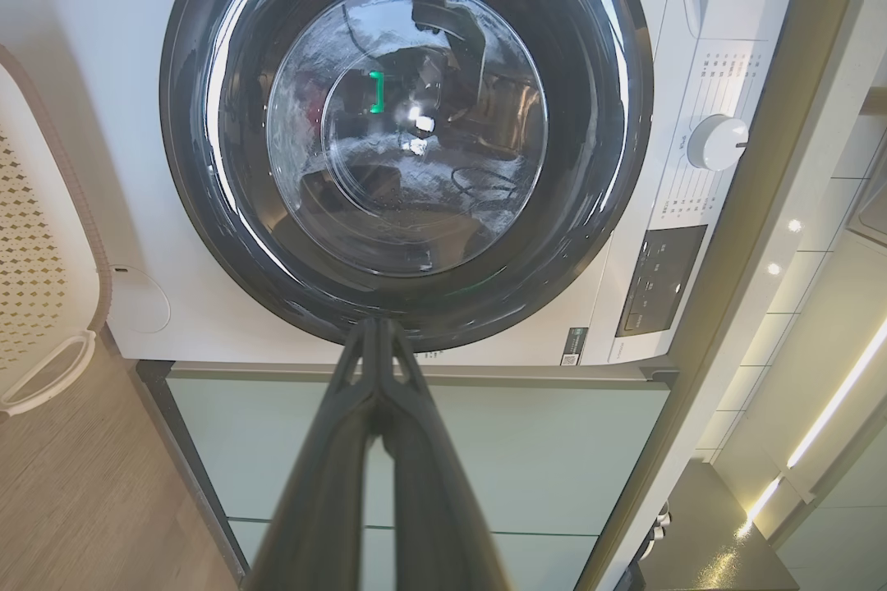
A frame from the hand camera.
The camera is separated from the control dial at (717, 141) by 0.41 metres.
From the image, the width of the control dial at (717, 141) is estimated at 0.06 metres.
